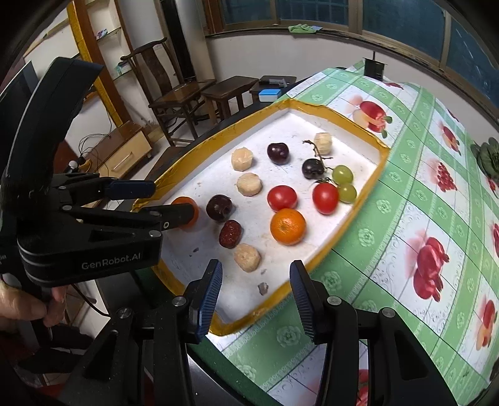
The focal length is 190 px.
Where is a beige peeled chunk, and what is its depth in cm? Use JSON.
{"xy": [241, 158], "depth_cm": 23.8}
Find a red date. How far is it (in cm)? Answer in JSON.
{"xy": [231, 231], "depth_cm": 19.5}
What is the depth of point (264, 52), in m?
1.156
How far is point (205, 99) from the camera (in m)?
1.193
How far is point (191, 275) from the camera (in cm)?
19.0
